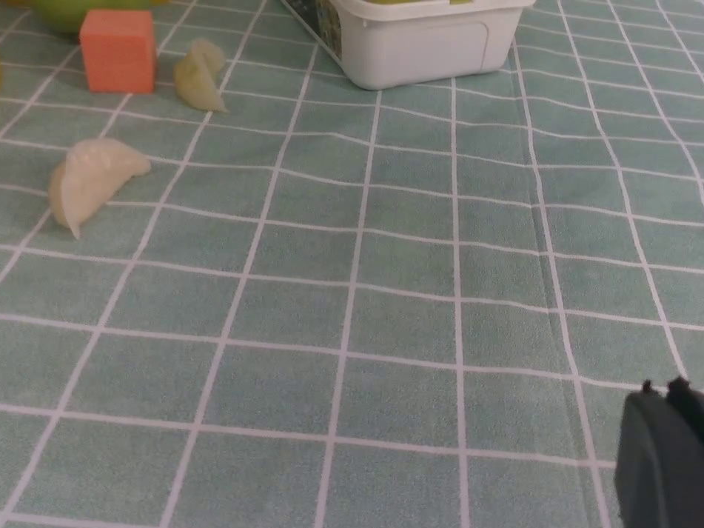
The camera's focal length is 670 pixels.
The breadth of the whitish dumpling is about 2.9cm.
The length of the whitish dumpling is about 4.9cm.
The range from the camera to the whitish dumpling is 30.9cm.
